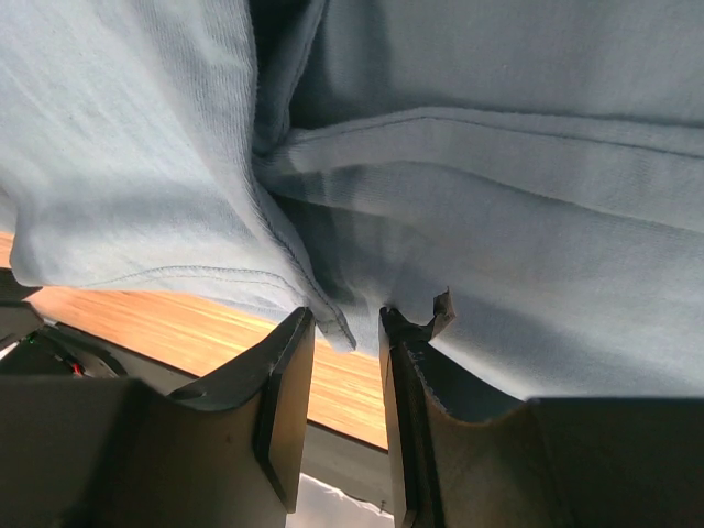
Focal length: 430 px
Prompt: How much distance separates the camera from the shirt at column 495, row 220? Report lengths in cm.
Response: 10.7

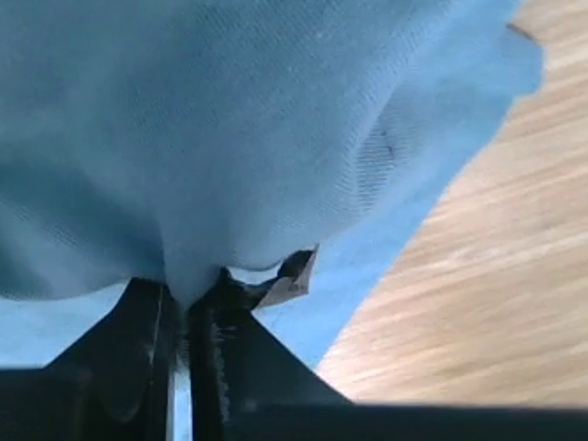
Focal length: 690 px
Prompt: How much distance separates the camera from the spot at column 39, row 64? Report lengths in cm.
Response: 11.2

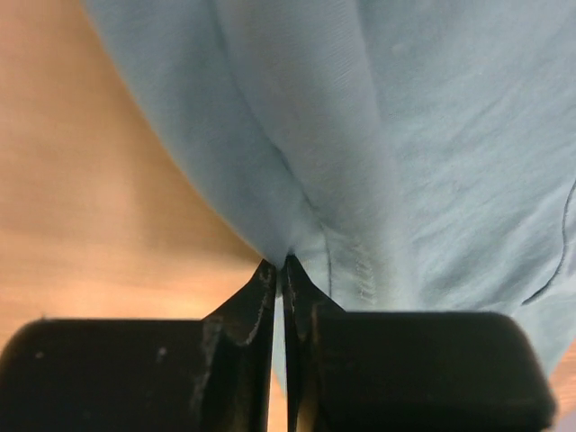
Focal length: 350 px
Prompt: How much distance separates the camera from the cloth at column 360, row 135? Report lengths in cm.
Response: 12.8

